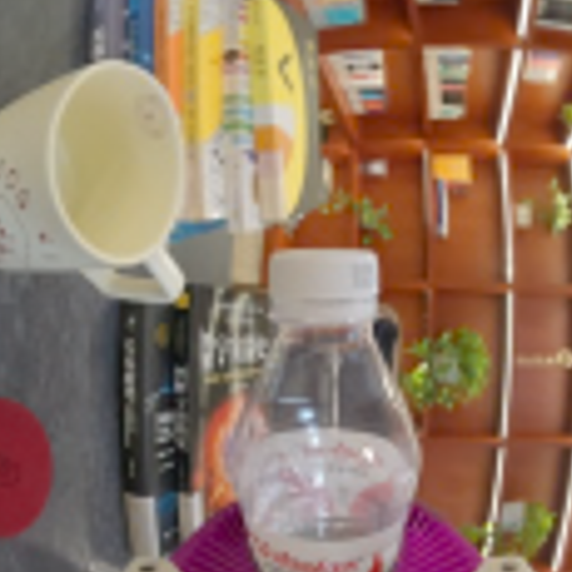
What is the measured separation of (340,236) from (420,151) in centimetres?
66.1

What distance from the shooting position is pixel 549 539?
5.740 ft

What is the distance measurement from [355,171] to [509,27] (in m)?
1.261

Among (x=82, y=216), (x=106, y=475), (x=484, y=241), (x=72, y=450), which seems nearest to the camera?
(x=82, y=216)

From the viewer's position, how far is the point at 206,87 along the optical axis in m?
0.295

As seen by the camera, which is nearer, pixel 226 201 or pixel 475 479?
pixel 226 201

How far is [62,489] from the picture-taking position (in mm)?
244

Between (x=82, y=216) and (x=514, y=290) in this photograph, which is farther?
(x=514, y=290)

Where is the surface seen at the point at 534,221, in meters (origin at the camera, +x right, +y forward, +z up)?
(1.349, 2.093, 0.381)

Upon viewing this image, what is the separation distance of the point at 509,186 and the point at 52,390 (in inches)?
92.35

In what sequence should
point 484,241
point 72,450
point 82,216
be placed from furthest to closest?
point 484,241, point 72,450, point 82,216

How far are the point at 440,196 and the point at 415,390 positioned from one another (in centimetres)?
106.4

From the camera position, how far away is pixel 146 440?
30.3 centimetres

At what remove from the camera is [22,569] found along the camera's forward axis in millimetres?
191

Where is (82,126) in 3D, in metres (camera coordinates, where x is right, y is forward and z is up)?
(-0.106, 0.196, 0.083)

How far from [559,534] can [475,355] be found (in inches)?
44.93

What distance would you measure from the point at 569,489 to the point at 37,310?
2.410 metres

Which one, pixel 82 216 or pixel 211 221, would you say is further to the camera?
pixel 211 221

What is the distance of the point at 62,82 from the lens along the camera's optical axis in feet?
0.451

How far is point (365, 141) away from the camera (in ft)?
7.646

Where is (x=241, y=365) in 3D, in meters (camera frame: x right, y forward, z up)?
(-0.043, 0.407, -0.075)

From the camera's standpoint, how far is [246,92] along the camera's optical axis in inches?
12.46

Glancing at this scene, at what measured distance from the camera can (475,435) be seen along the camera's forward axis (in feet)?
6.527
